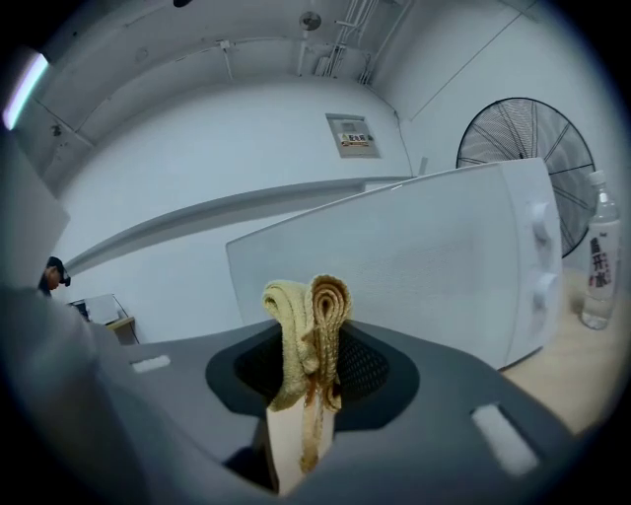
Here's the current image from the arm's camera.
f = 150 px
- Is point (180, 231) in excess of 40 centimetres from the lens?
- yes
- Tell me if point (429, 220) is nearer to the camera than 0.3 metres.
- yes
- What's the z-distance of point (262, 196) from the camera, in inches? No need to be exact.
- Depth: 43 inches.
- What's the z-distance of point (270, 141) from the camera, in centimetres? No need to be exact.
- I'd say 102 centimetres.
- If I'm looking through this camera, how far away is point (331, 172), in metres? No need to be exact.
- The depth is 1.09 metres.
